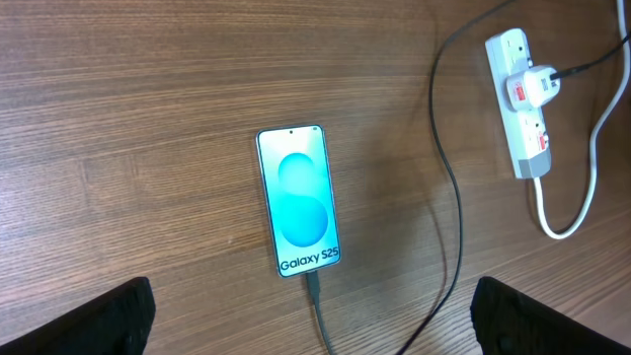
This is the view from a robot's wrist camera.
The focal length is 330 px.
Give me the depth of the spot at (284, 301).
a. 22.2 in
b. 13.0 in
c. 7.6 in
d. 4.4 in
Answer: b
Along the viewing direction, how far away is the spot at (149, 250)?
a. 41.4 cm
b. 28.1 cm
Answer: b
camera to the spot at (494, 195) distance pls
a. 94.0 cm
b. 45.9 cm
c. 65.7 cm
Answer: b
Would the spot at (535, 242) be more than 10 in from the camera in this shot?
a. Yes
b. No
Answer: a
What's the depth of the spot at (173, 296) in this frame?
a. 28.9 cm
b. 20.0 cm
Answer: a
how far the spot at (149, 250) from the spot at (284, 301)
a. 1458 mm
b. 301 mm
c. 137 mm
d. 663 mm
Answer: c
